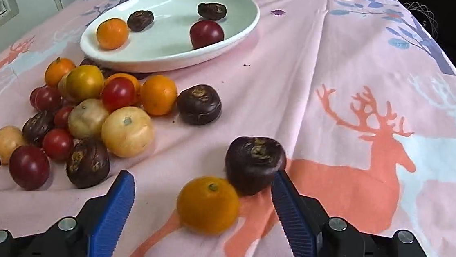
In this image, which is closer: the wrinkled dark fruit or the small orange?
small orange

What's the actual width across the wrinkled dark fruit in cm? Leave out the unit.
4.2

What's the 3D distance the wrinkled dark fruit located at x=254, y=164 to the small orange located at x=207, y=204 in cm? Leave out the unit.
4.7

